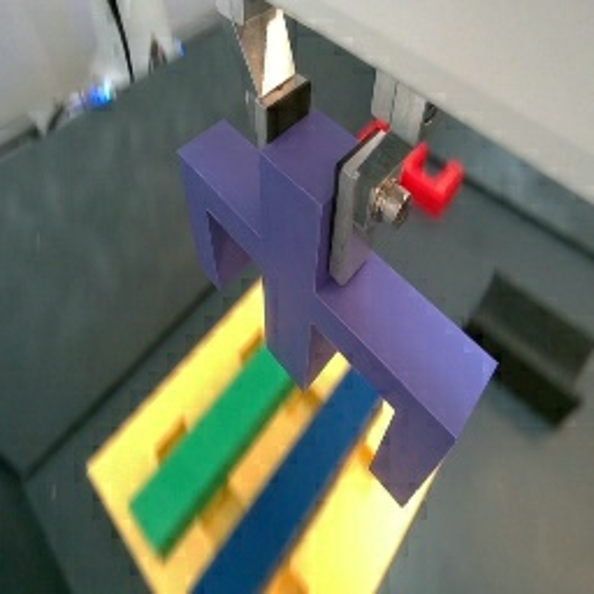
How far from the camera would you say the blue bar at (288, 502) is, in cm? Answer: ~28.1 centimeters
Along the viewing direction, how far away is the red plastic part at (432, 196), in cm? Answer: ~53.3 centimeters
